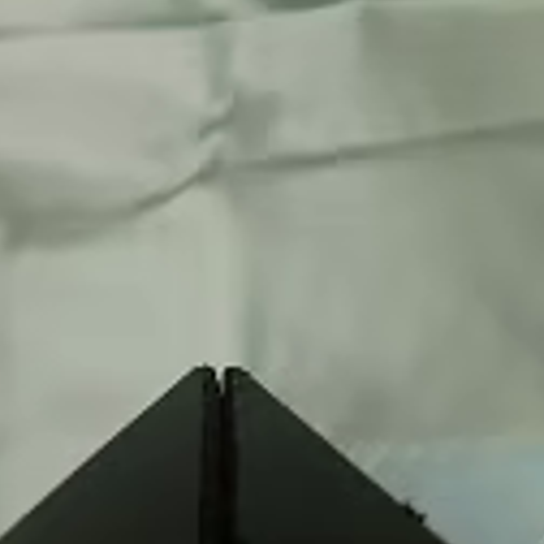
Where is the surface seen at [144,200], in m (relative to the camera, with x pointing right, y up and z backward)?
(-0.037, 0.021, -0.302)

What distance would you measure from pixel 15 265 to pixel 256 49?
0.111m

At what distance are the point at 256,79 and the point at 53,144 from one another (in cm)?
8.0

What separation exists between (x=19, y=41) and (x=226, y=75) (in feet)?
0.243

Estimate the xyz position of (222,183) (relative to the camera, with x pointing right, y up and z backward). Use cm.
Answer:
(-1.5, 2.8, -32.3)

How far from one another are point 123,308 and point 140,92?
0.207 ft

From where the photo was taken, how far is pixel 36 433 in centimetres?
28.1

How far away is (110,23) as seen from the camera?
0.291 metres

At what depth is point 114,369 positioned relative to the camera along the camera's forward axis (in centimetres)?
29.8

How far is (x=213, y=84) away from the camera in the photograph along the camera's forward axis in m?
0.319

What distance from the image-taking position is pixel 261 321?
33.7 centimetres

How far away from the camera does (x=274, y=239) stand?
0.338m

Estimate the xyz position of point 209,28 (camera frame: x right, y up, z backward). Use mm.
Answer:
(-19, 75, -318)

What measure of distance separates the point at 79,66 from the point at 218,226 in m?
0.067

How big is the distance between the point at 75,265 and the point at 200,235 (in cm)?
4.6

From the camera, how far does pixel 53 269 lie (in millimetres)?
282

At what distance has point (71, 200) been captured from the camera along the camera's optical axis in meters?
0.285

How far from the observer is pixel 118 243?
29.7cm
